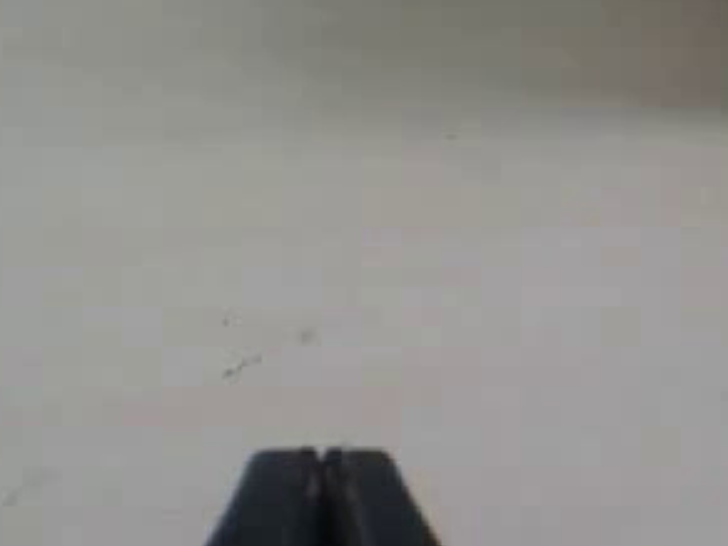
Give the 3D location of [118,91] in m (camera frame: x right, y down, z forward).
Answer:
(-0.107, -0.079, 0.528)

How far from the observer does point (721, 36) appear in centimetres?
54.8

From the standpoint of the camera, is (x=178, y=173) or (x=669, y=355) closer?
(x=669, y=355)

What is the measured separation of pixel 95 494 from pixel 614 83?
28.7cm

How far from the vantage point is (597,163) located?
1.551ft

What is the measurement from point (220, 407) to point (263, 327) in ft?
0.12

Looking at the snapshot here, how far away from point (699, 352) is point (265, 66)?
0.24m

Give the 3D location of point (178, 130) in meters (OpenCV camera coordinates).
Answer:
(-0.077, -0.059, 0.501)

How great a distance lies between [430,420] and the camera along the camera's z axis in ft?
1.21

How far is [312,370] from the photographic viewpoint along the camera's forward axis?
1.272ft

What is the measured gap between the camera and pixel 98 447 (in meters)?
0.36

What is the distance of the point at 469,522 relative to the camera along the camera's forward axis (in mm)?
340

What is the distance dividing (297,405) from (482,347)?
0.06 meters

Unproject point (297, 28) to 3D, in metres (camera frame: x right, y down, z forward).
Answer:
(-0.031, -0.114, 0.568)

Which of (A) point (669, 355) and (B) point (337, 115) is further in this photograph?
(B) point (337, 115)

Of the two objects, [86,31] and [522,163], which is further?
[86,31]

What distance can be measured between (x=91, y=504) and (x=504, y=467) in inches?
4.63

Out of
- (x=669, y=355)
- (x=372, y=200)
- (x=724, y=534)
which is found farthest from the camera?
(x=372, y=200)

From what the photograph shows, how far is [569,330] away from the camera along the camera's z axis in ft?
1.31

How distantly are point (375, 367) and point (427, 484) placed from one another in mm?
50

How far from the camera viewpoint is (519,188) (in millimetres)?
462

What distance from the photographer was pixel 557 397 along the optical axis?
376mm

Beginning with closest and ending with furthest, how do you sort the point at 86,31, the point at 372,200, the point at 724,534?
the point at 724,534 < the point at 372,200 < the point at 86,31
